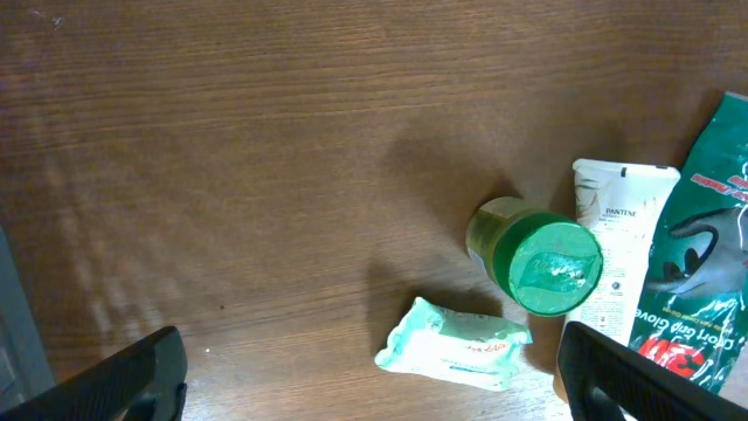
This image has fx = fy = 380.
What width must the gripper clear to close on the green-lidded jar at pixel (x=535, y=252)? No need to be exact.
Around 6 cm

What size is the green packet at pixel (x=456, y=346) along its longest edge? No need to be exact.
Around 11 cm

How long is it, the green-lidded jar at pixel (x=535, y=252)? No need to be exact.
Around 10 cm

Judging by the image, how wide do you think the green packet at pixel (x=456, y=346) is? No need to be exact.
Around 6 cm

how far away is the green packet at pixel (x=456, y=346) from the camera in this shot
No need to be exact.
Around 30 cm

